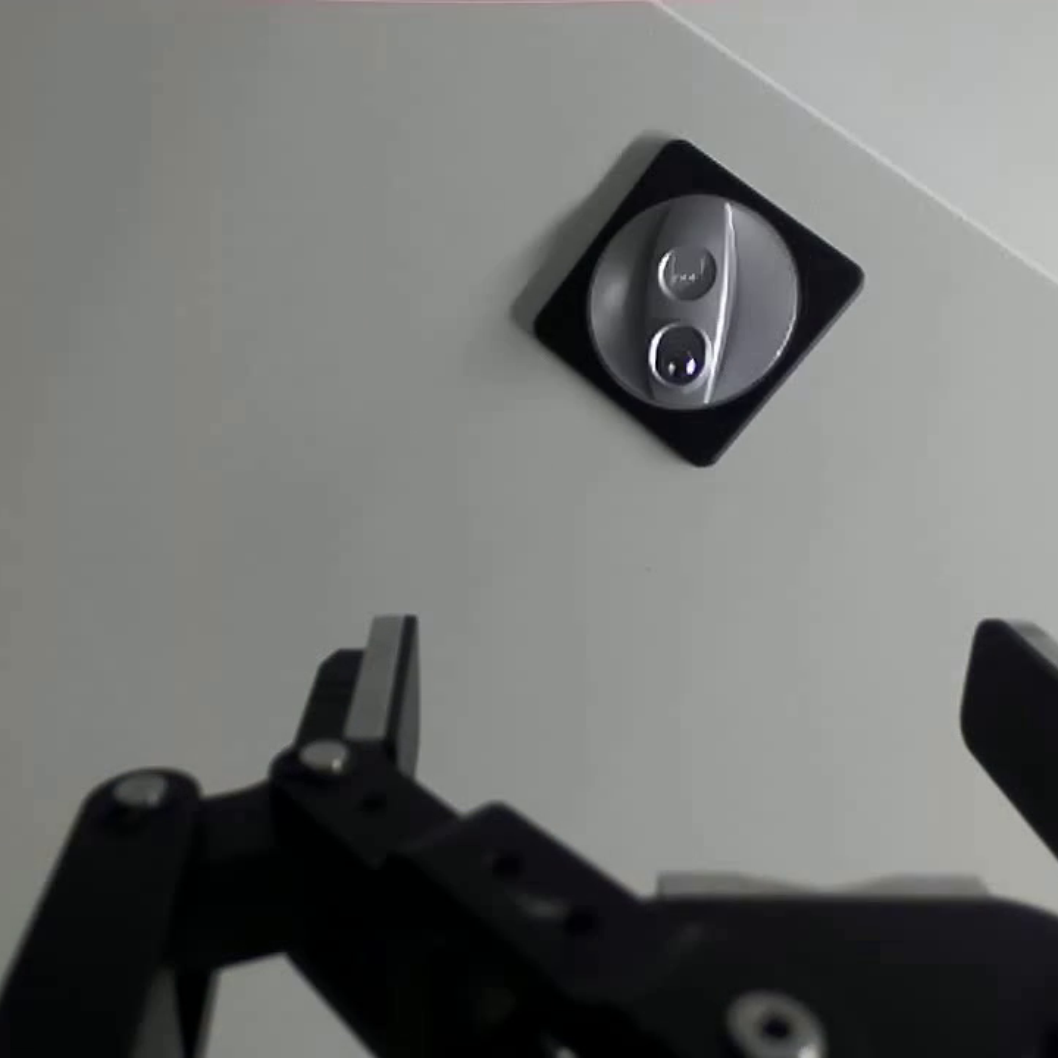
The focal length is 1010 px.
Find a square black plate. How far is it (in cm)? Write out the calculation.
Pixel: (704, 435)
Opposite edges: (605, 396), (765, 197)
Size in pixels = sqrt((765 - 605)**2 + (396 - 197)**2) = 255 px
Actual size ~ 9.5 cm
Depth = focal length * actual size / size in pixels = 1010 * 9.5 / 255 = 37.6 cm
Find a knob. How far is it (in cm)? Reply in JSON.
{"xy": [695, 300], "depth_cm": 37.3}
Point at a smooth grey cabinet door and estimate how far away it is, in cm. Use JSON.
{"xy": [152, 443], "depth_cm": 46.1}
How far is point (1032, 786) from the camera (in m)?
0.14
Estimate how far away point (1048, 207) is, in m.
0.35
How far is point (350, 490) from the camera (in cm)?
43.5
